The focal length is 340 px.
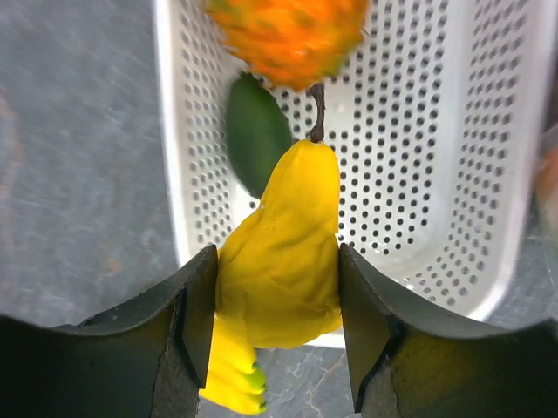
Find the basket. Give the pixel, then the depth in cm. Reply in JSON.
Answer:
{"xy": [418, 174], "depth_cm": 30.6}

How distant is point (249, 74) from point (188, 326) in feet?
0.775

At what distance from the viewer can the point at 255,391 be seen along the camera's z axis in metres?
0.351

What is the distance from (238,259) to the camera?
131 mm

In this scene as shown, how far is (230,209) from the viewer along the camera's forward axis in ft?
1.007

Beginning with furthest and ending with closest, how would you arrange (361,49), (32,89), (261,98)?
1. (32,89)
2. (361,49)
3. (261,98)

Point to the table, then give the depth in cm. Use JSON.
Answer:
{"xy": [79, 174], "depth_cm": 35.8}

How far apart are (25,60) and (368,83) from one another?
1.102 feet

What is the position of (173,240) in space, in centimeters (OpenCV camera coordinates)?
(-11.7, 3.2, 35.9)

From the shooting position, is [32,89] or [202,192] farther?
[32,89]

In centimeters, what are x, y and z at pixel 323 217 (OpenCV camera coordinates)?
(1.5, 0.3, 13.2)

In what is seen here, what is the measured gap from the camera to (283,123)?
275 millimetres

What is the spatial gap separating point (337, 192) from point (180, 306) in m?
0.076

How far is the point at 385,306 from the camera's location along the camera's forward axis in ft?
0.275

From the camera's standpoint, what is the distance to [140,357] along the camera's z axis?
0.212 feet

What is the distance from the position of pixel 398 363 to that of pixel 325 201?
0.069 meters

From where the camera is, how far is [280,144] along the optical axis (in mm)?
269

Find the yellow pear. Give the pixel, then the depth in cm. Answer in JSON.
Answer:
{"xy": [283, 252], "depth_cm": 12.8}

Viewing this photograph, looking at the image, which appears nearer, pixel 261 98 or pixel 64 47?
pixel 261 98

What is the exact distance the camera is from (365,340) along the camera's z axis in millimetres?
102
